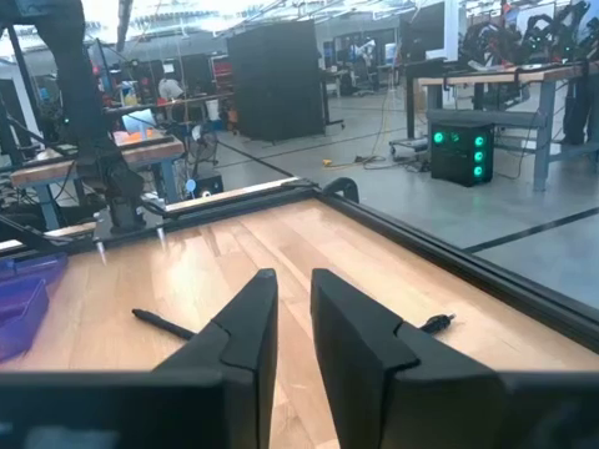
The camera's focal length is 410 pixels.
* **depth excess of pixel (x=210, y=49) over pixel (x=39, y=333):** 4.22 m
* **pixel (x=473, y=322) camera range:** 0.41 m
* **pixel (x=383, y=182) observed depth:** 3.67 m
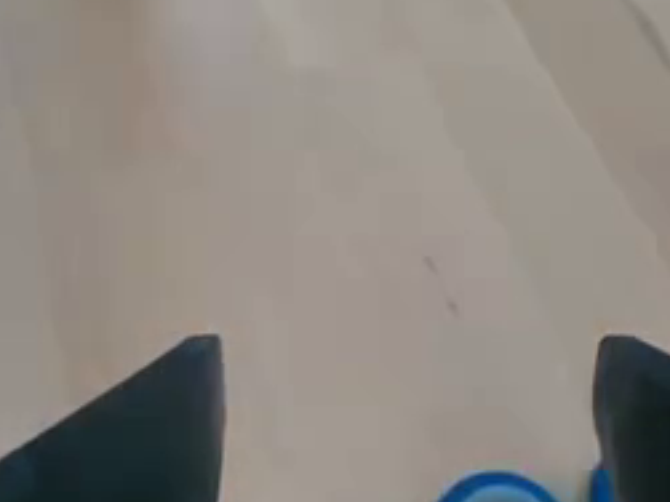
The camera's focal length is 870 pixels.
* **depth excess of pixel (x=345, y=46) over pixel (x=375, y=353):** 0.07 m
* **pixel (x=57, y=364) camera range:** 0.25 m
* **pixel (x=396, y=343) observed depth:** 0.26 m
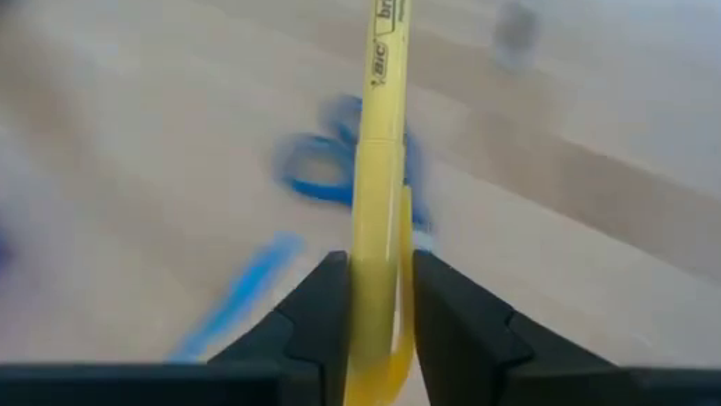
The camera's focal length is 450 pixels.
* **depth excess of pixel (x=591, y=346) over pixel (x=550, y=373):** 0.16 m
* **pixel (x=186, y=189) camera range:** 0.29 m
* **pixel (x=692, y=11) observed depth:** 0.32 m
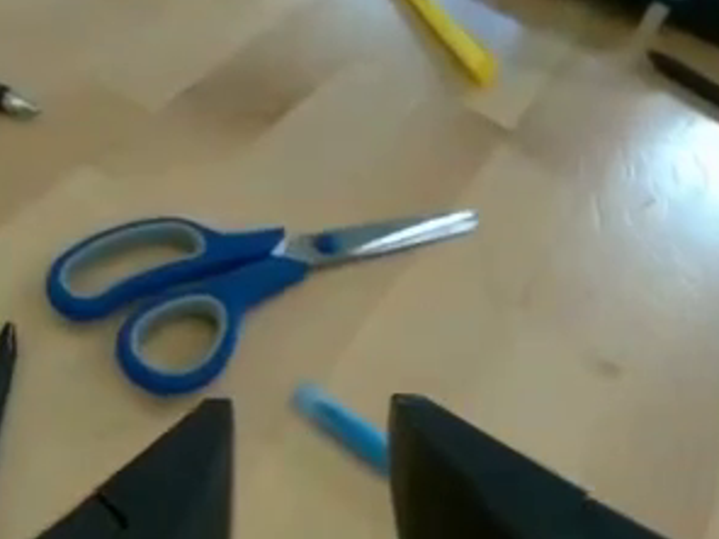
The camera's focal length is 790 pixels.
* **depth excess of pixel (x=652, y=20) over pixel (x=443, y=125):** 0.14 m
* **pixel (x=397, y=115) camera range:** 0.42 m
* **pixel (x=564, y=205) observed depth:** 0.41 m
